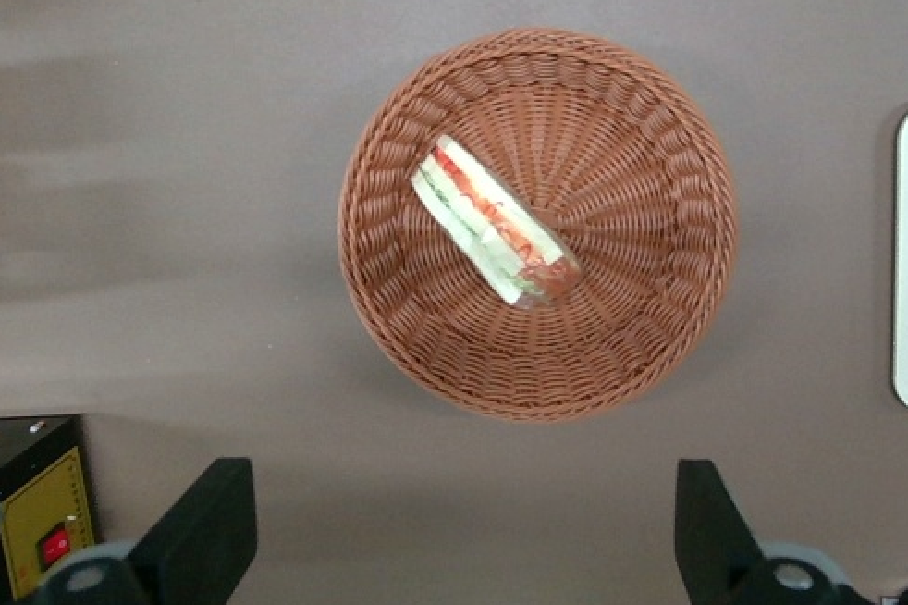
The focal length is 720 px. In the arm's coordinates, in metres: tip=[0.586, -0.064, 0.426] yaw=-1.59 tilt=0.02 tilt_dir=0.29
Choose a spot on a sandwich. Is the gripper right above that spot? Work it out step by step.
Sandwich: at (492, 224)
Spot straight below the gripper: (506, 249)
Offset right in the image: about -0.009 m
Offset up in the image: about 0.015 m
Image right, in the arm's axes = (cos(yaw), sin(yaw)) = (cos(-1.59), sin(-1.59)) = (-0.019, -1.000)
Image up, in the arm's axes = (-sin(yaw), cos(yaw)) = (1.000, -0.019)
Move = offset right * image right + offset up * image up = -0.009 * (-0.019, -1.000) + 0.015 * (1.000, -0.019) = (0.015, 0.009) m
Goal = tip + move = (0.586, -0.064) + (0.015, 0.009) = (0.601, -0.055) m
Length of the move = sqrt(0.015^2 + 0.009^2) = 0.017 m
Lined up (within 0.02 m)? 0.017 < 0.02, so yes
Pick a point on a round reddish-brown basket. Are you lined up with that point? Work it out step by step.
Round reddish-brown basket: at (640, 148)
Spot straight below the gripper: (506, 249)
Offset right in the image: about 0.103 m
Offset up in the image: about 0.062 m
Image right, in the arm's axes = (cos(yaw), sin(yaw)) = (cos(-1.59), sin(-1.59)) = (-0.019, -1.000)
Image up, in the arm's axes = (-sin(yaw), cos(yaw)) = (1.000, -0.019)
Move = offset right * image right + offset up * image up = 0.103 * (-0.019, -1.000) + 0.062 * (1.000, -0.019) = (0.060, -0.104) m
Goal = tip + move = (0.586, -0.064) + (0.060, -0.104) = (0.646, -0.168) m
Length of the move = sqrt(0.060^2 + (-0.104)^2) = 0.120 m
Lined up (within 0.02 m)? 0.120 >= 0.02, so no
